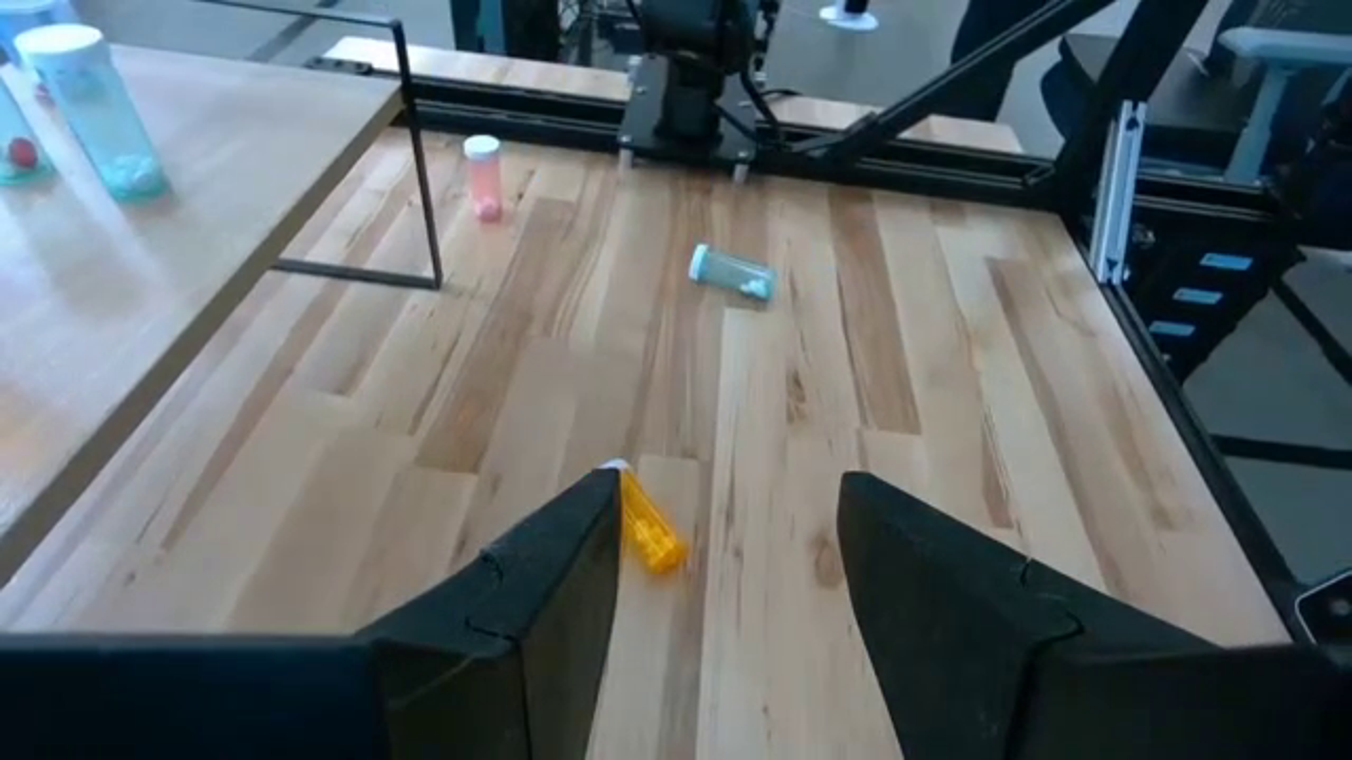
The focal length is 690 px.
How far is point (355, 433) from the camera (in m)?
0.390
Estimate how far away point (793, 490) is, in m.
0.393
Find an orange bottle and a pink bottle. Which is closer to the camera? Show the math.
Orange bottle: at (649, 535), depth ≈ 35.0 cm
Pink bottle: at (480, 146), depth ≈ 51.0 cm
Comparison: 35.0 < 51.0
Answer: orange bottle
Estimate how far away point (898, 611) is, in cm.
8.5
